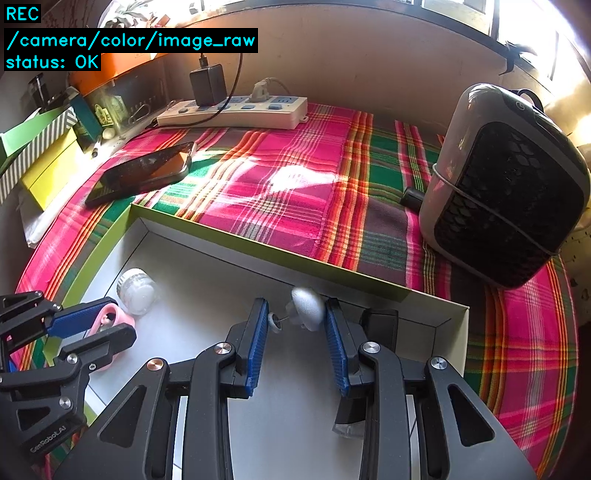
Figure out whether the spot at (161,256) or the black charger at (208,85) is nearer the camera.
The spot at (161,256).
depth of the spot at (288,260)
Roughly 0.119 metres.
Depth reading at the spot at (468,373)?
Roughly 0.100 metres.
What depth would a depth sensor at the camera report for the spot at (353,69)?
Roughly 0.287 metres.
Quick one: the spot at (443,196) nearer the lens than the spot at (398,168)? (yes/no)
Yes.
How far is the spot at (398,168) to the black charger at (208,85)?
Roughly 0.289 metres.
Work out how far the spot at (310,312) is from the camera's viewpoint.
Roughly 0.105 metres.
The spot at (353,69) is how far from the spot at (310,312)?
Roughly 0.389 metres.
